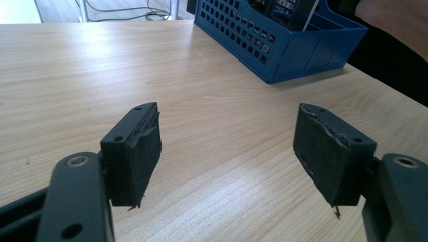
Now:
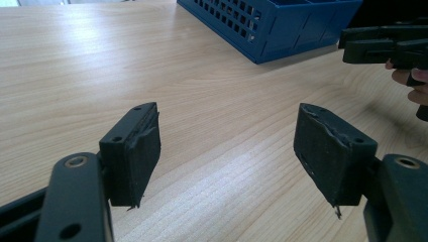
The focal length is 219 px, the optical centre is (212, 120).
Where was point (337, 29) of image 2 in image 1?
[344, 54]
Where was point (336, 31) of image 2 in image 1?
[343, 56]
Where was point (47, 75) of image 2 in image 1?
[79, 86]
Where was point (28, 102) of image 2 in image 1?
[63, 110]
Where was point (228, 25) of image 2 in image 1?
[243, 47]
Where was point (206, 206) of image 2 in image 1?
[224, 214]
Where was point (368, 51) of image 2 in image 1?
moved
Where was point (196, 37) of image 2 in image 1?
[212, 57]
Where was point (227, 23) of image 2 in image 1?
[242, 45]
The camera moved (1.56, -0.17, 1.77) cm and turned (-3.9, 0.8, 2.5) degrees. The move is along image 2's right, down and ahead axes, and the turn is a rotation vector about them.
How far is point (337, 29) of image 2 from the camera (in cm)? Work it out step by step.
Match in image 1: (344, 54)
Lens distortion: small
With the camera's turn undone = (344, 54) rotated by (3.9, -0.8, -2.5) degrees = (340, 32)
Disparity in x = 340 - 337 = 3 px, too small to triangulate
Depth ≈ 42.5 cm
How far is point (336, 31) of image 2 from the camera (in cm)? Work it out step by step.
Match in image 1: (343, 56)
Lens distortion: small
With the camera's turn undone = (343, 56) rotated by (3.9, -0.8, -2.5) degrees = (339, 34)
Disparity in x = 339 - 336 = 3 px, too small to triangulate
Depth ≈ 42.6 cm
